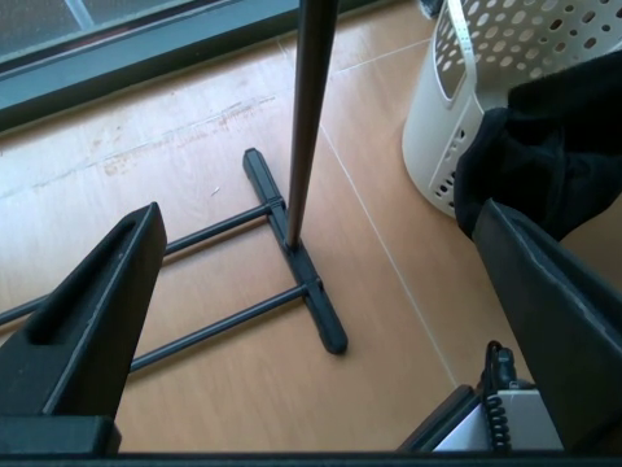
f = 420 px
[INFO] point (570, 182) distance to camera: 0.480 metres
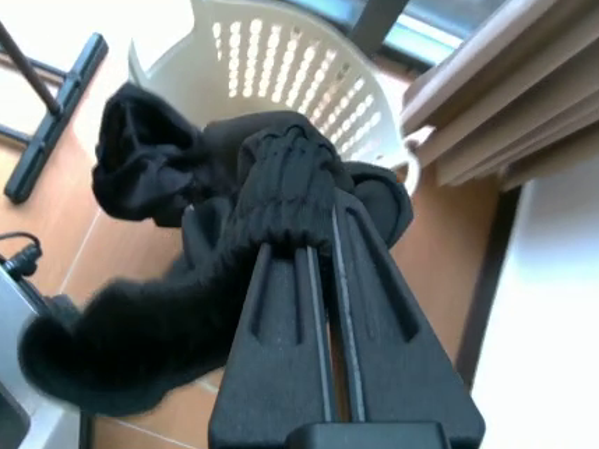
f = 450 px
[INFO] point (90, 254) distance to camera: 0.887 metres
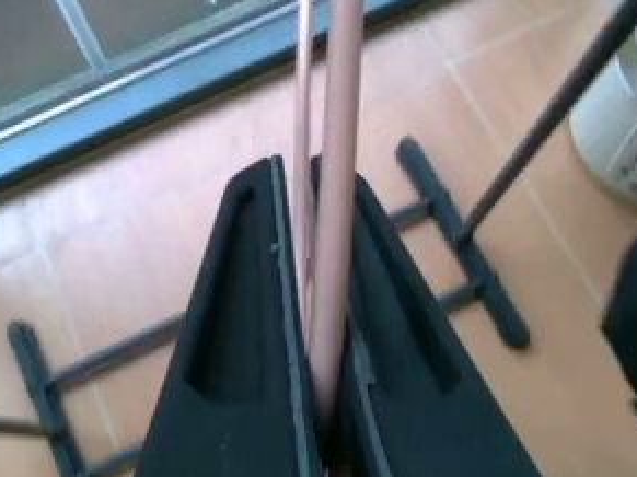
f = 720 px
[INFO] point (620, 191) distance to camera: 1.259 metres
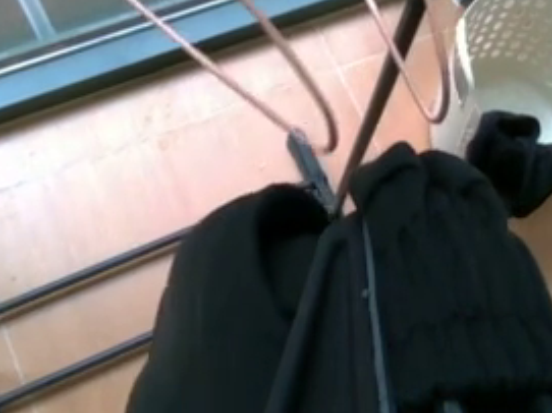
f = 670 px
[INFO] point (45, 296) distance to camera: 1.293 metres
